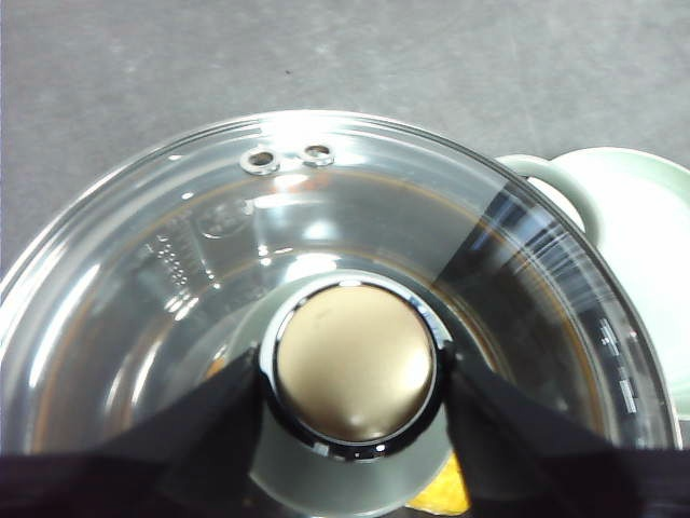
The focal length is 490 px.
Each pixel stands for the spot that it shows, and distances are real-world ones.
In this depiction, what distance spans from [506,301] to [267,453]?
0.117 metres

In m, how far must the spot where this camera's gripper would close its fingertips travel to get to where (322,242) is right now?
0.077

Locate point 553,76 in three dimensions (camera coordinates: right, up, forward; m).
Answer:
(0.179, 0.164, 0.440)

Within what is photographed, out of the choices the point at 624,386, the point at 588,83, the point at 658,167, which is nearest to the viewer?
the point at 624,386

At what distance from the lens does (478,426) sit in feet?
0.336

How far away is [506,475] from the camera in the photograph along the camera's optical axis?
0.091 metres

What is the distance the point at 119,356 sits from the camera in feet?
0.597

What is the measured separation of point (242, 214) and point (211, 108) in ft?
0.754

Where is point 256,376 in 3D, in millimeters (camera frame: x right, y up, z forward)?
(-23, -27, 116)

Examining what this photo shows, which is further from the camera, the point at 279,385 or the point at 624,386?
the point at 624,386

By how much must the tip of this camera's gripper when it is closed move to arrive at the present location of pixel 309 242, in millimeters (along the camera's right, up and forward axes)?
(-18, 34, 67)

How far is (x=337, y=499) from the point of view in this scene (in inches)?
4.54

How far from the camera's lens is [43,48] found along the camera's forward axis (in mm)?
399

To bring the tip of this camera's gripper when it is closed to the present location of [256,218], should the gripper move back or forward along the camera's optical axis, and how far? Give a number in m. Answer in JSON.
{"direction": "forward", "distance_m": 0.061}

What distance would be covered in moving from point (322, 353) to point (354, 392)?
1.1 centimetres

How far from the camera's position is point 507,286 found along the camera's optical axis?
196 mm

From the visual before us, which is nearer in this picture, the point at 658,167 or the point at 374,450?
the point at 374,450

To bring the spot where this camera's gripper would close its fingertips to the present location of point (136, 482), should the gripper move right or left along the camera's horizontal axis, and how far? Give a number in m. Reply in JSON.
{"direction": "left", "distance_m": 0.030}

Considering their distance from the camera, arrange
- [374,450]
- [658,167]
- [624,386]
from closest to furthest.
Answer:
1. [374,450]
2. [624,386]
3. [658,167]

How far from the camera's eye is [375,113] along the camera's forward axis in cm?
40.1

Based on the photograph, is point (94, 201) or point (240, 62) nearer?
point (94, 201)

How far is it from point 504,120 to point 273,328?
0.357 meters

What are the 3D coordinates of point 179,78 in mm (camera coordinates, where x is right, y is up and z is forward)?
(-140, 146, 397)

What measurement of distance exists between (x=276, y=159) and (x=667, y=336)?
0.985 ft

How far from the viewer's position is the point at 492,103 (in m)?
0.419

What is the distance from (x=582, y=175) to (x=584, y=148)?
1.68 inches

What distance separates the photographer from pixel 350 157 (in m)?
0.194
